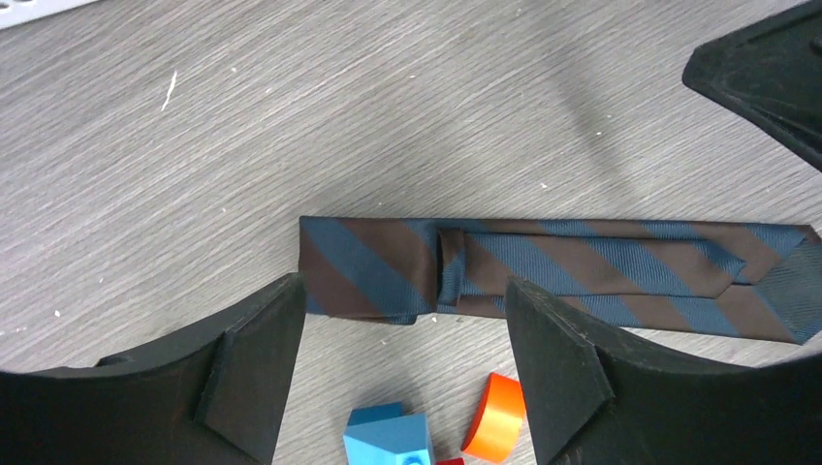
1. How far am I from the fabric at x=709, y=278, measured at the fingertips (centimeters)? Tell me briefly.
Straight-line range from the fingertips to the fabric: 20.0 centimeters.
